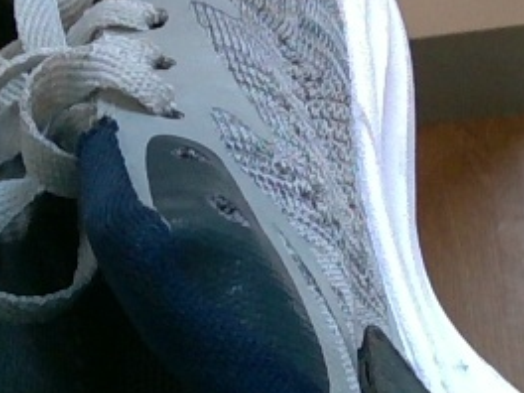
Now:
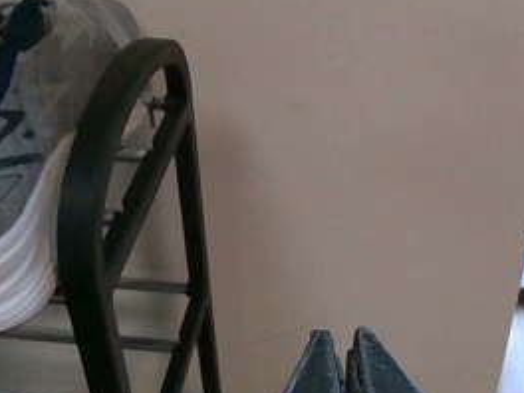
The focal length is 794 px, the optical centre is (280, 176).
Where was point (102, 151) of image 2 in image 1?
out of view
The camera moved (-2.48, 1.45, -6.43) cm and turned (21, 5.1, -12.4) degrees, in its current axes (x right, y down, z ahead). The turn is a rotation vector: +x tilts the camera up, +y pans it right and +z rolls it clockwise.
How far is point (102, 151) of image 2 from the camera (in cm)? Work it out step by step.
Same point in image 1: out of view, so can't triangulate
Depth by eye ≈ 34.9 cm
